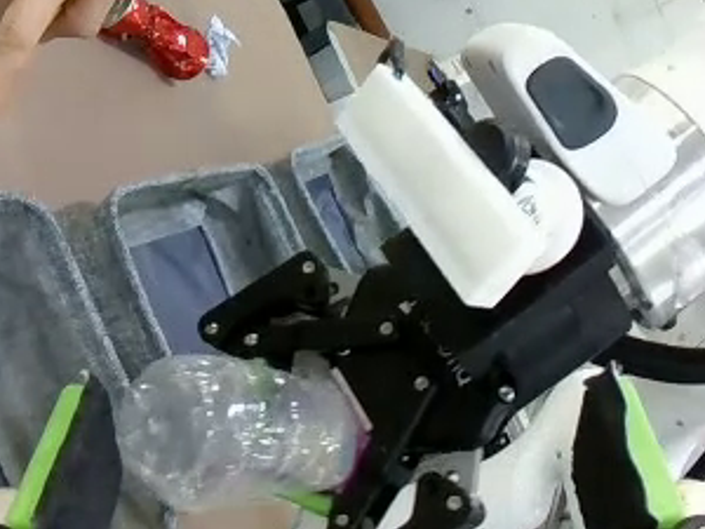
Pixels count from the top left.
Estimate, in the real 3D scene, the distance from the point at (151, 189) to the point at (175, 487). Best guess: 14.3 in.
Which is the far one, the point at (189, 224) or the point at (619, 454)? The farther one is the point at (189, 224).
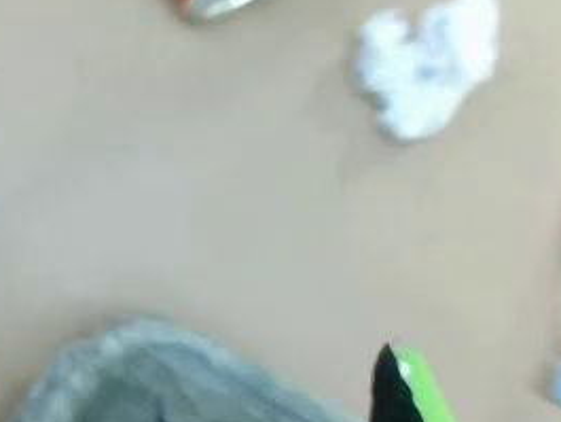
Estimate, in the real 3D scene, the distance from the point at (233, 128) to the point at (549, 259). Best guess: 6.4 in.
